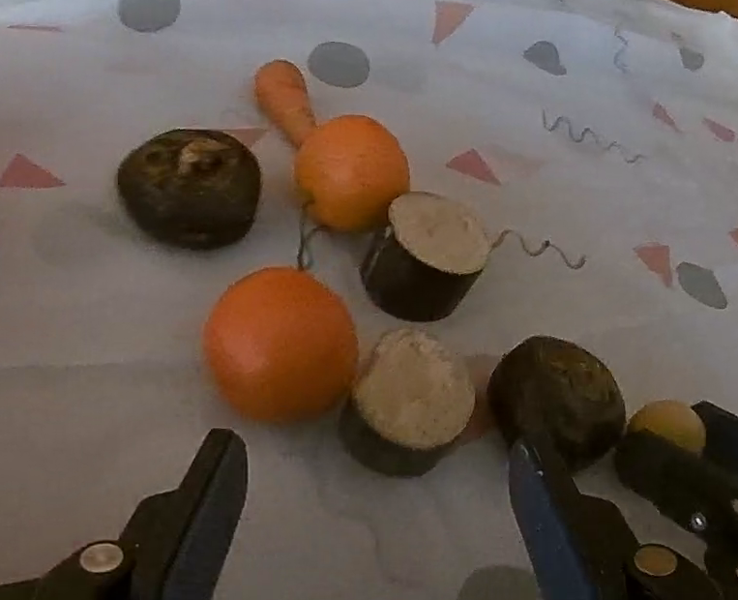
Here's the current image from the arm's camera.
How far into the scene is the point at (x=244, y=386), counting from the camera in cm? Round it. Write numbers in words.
Fourteen centimetres.
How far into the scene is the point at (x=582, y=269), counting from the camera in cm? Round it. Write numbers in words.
Twenty-three centimetres.
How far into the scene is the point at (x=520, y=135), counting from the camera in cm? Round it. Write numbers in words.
Twenty-eight centimetres.
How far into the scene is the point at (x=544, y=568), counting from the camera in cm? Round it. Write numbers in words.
Nine centimetres.
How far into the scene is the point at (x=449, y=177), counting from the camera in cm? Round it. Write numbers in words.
Twenty-five centimetres.
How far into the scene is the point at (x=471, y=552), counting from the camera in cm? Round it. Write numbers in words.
Fourteen centimetres.
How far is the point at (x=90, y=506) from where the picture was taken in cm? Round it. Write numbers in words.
Thirteen centimetres.
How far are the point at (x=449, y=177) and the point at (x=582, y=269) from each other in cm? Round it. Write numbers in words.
Seven centimetres.
